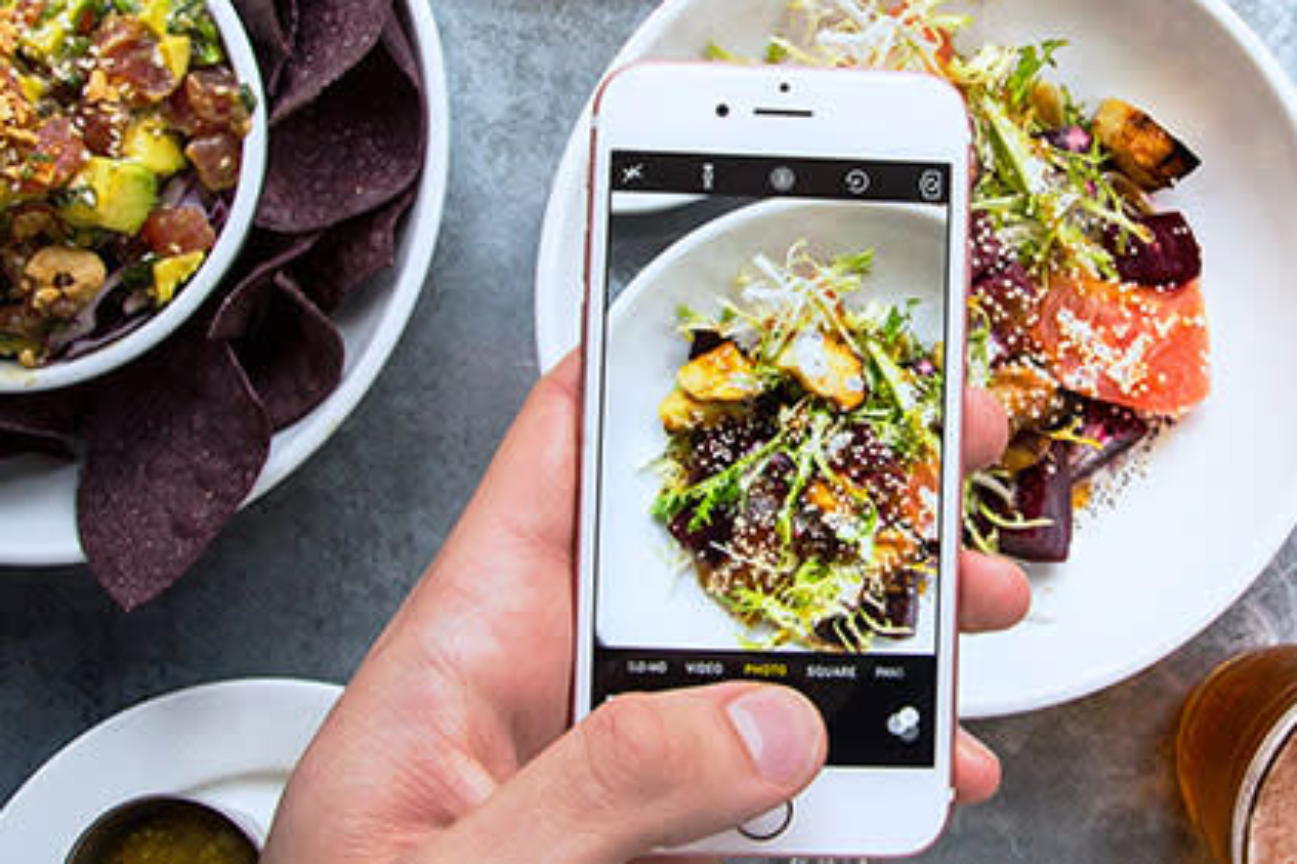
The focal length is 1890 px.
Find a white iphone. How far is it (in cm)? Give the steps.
Position in the image: (782, 419)
Edge pixels: (757, 69), (812, 850)
Size in pixels = √((812 - 757)² + (850 - 69)²) = 783 px
True size ≈ 14.2 cm
Depth = focal length · true size / size in pixels = 1890 · 14.2 / 783 = 34.3 cm
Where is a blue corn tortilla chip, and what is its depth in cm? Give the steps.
Position in the image: (167, 465)
Edge pixels: (118, 604), (213, 342)
Size in pixels = √((213 - 118)² + (604 - 342)²) = 279 px
True size ≈ 5.6 cm
Depth = focal length · true size / size in pixels = 1890 · 5.6 / 279 = 37.9 cm
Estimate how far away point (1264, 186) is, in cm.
41.8
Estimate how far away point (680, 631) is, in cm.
33.7
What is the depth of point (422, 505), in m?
0.431
